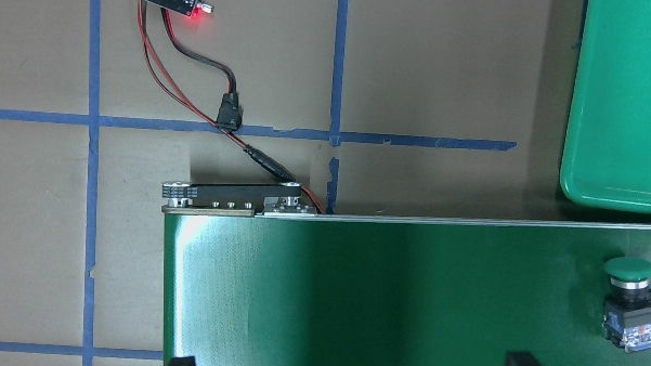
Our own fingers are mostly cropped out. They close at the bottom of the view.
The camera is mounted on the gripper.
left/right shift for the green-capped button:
Right: 264 mm.
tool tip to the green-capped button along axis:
277 mm.
